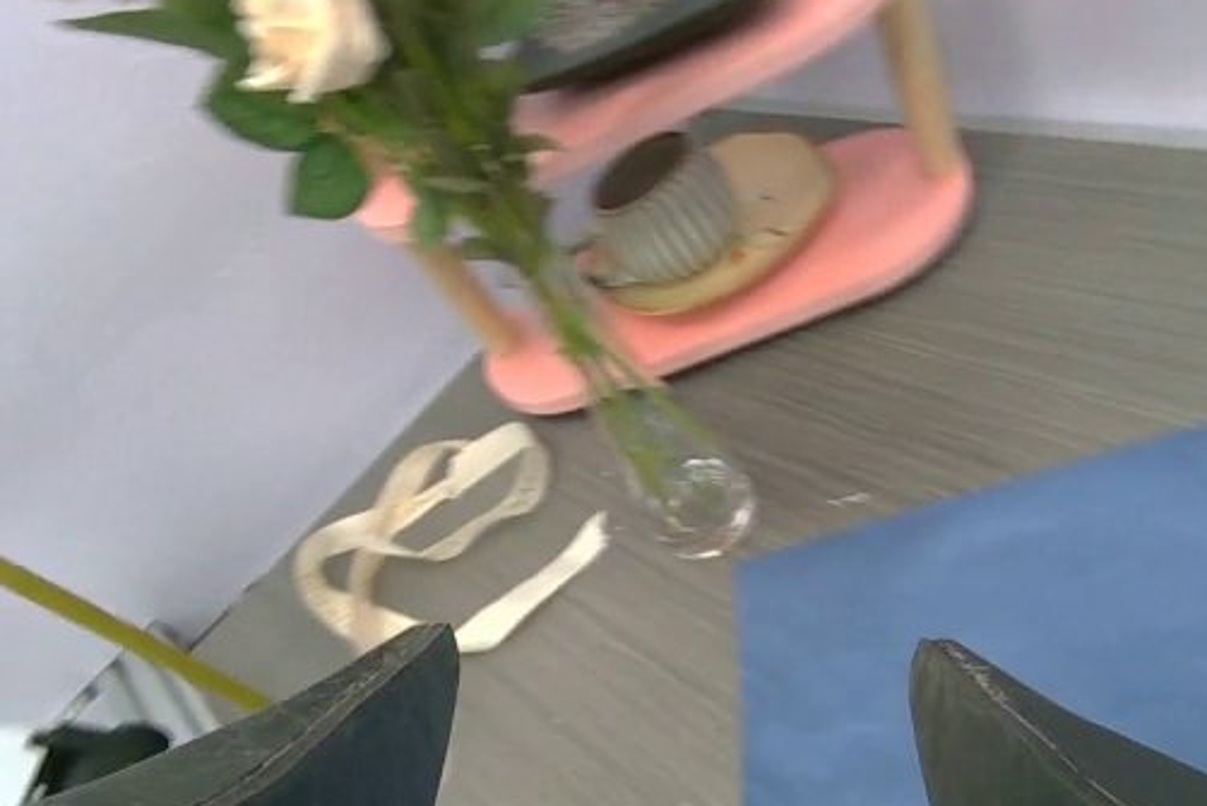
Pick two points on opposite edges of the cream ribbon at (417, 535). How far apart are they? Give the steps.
Physical size ≈ 20.6 cm
Edge pixels: (319, 616), (535, 439)
Size in the image = √((535 - 319)² + (616 - 439)²) = 279 px
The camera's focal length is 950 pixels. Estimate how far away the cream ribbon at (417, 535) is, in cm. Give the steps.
Distance = focal length · physical size / size in the image = 950 · 20.6 / 279 = 70.1 cm
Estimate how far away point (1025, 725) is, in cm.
10.2
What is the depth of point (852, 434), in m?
0.586
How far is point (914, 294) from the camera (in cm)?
63.3
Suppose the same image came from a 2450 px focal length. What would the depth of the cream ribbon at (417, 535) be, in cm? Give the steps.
Distance = focal length · physical size / size in the image = 2450 · 20.6 / 279 = 180.9 cm
